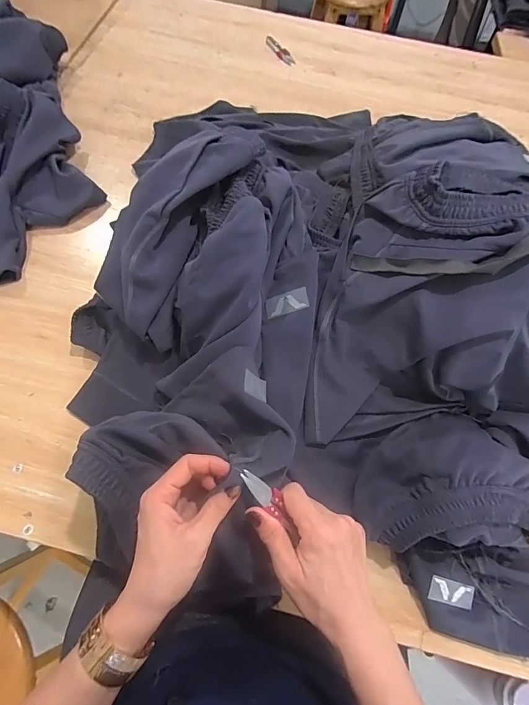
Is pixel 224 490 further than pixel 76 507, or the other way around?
pixel 76 507

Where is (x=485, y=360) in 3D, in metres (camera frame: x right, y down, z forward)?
(0.236, 0.009, 0.408)

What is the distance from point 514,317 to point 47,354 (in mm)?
586

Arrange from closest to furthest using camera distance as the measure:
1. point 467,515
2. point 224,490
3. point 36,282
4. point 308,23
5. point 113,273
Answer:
1. point 224,490
2. point 467,515
3. point 113,273
4. point 36,282
5. point 308,23

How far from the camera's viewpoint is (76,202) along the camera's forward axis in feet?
2.080

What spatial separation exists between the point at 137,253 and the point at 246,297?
0.482ft

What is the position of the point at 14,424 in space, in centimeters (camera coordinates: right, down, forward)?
(-32.4, 9.3, 49.6)

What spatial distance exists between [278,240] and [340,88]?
1.752ft

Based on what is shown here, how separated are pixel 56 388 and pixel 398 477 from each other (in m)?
0.451

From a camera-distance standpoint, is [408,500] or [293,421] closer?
[408,500]

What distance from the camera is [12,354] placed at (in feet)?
1.764

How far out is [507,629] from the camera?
1.357 feet

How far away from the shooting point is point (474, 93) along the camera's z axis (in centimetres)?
82.9

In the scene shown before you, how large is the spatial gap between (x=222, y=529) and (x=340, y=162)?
532mm

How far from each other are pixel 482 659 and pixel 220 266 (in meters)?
0.512

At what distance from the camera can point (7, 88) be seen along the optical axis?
2.115 ft

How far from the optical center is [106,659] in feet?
0.871

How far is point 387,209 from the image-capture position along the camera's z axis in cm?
44.4

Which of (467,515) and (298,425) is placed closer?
(467,515)

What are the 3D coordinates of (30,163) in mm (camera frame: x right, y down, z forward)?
(-380, -306, 620)

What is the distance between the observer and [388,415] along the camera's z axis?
466 mm

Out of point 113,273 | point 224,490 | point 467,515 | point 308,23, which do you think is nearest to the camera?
point 224,490

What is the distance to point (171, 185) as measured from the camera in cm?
46.4
